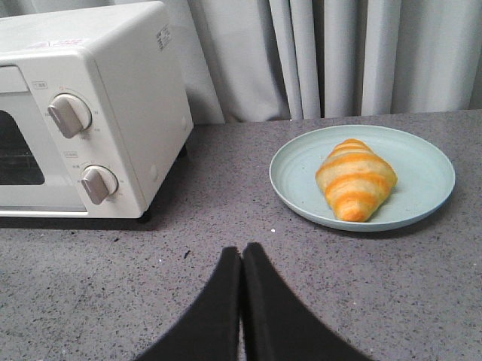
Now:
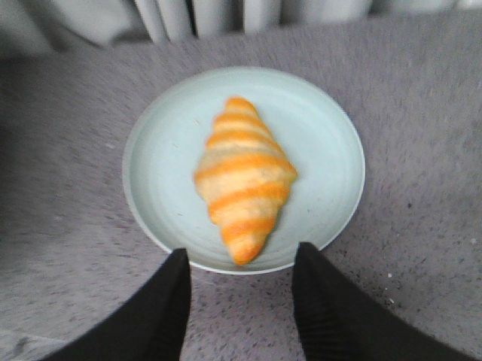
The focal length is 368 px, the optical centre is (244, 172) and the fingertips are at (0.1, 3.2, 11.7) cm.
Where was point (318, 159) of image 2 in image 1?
[417, 180]
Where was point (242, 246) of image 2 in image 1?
[349, 210]
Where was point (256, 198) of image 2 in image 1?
[362, 180]
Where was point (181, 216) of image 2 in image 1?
[304, 203]
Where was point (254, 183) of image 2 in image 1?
[361, 171]
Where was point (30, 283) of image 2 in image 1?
[198, 225]
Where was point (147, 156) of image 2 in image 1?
[283, 170]
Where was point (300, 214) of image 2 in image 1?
[399, 211]
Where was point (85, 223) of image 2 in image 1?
[237, 201]
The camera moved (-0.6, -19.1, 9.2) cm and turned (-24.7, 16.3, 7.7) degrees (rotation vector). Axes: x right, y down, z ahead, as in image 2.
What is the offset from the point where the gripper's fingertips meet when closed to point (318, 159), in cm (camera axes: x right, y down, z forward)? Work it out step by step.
In image 1: (417, 180)
Lens distortion: small
With the camera's turn undone = (417, 180) rotated by (24.7, -16.3, -7.7) degrees = (299, 1)
Disparity in y = 1 - 159 = -158 px
Pixels from centre = 1 - 172 = -171 px
Depth = (focal length × move down - pixels from centre × move ahead) / disparity = (368 × (-19.1) - (-171) × 9.2) / (-158) = (-7028.8 - (-1573.2)) / (-158) = -5455.6 / (-158) = 34.5 cm
Right of the camera = (x - centre x) × depth / focal length = (318 - 244) × 34.5 / 368 = 6.9 cm
Down from the camera = (y - centre y) × depth / focal length = (159 - 172) × 34.5 / 368 = -1.2 cm
From the fingertips = (right, down, depth) - fingertips = (6.9, -1.2, 34.5) - (0.1, 3.2, 11.7) = (6.8, -4.4, 22.8) cm
Between the fingers? no
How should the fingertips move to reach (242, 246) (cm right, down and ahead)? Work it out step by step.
In image 1: (349, 210)
Lens distortion: small
With the camera's turn undone = (349, 210) rotated by (24.7, -16.3, -7.7) degrees = (236, 40)
Disparity in y = 40 - 246 = -206 px
Pixels from centre = 40 - 172 = -132 px
Depth = (focal length × move down - pixels from centre × move ahead) / disparity = (368 × (-19.1) - (-132) × 9.2) / (-206) = (-7028.8 - (-1214.4)) / (-206) = -5814.4 / (-206) = 28.2 cm
Right of the camera = (x - centre x) × depth / focal length = (242 - 244) × 28.2 / 368 = -0.2 cm
Down from the camera = (y - centre y) × depth / focal length = (246 - 172) × 28.2 / 368 = 5.7 cm
From the fingertips = (right, down, depth) - fingertips = (-0.2, 5.7, 28.2) - (0.1, 3.2, 11.7) = (-0.3, 2.5, 16.5) cm
Between the fingers? no
